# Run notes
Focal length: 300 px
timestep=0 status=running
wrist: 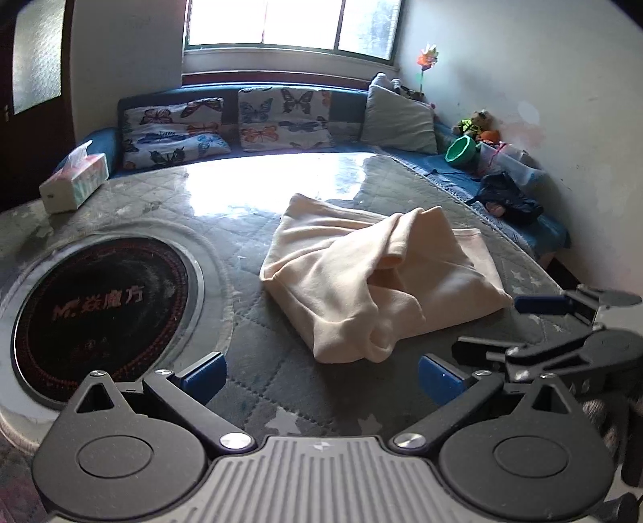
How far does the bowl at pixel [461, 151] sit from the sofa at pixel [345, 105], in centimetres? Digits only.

87.0

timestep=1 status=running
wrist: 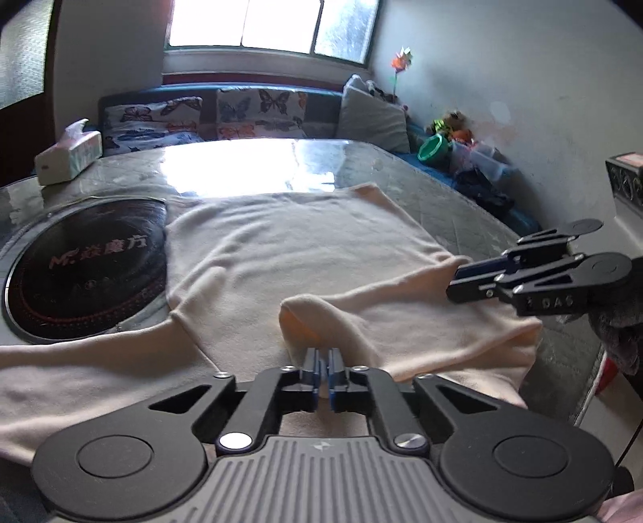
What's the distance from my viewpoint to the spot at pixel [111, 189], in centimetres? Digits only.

34.0

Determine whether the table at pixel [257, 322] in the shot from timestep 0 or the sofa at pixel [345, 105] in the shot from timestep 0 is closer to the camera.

table

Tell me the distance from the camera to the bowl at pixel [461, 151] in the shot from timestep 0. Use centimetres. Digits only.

171.9

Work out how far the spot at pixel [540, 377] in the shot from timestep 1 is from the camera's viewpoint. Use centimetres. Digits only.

21.0

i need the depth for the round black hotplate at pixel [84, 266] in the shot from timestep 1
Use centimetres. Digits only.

22.3

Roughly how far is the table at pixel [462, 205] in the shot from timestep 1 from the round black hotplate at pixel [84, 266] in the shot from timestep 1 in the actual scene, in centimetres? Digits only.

58.2

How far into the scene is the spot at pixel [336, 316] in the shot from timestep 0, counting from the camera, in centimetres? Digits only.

20.6

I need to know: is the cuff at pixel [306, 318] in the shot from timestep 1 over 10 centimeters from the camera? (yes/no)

yes

